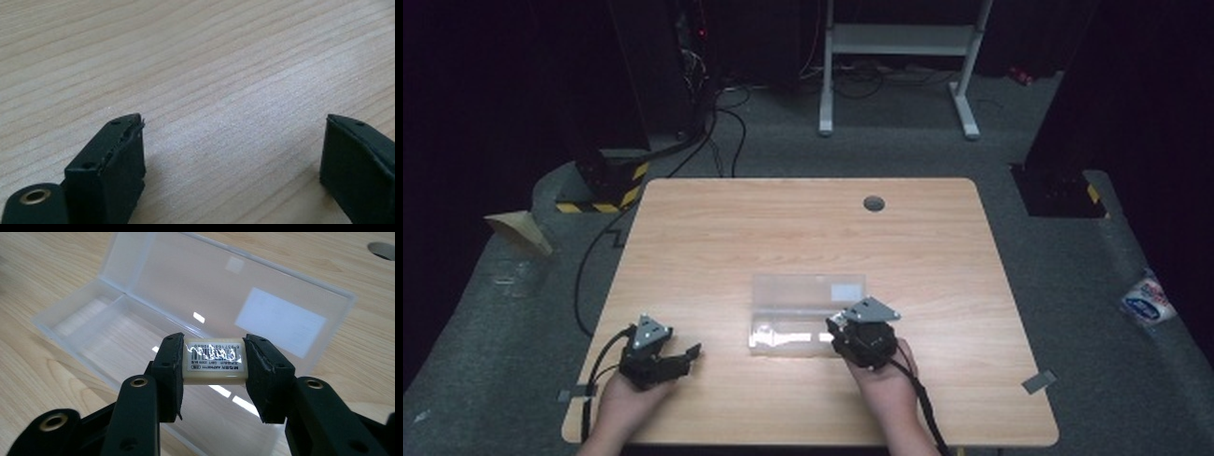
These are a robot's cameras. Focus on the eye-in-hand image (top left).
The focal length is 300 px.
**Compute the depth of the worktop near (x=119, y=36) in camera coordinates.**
~0.143 m

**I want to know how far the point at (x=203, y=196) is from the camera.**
~0.103 m

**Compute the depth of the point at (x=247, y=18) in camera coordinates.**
~0.148 m

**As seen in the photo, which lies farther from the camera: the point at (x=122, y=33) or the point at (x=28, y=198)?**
the point at (x=122, y=33)

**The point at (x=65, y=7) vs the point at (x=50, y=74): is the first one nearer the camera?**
nope

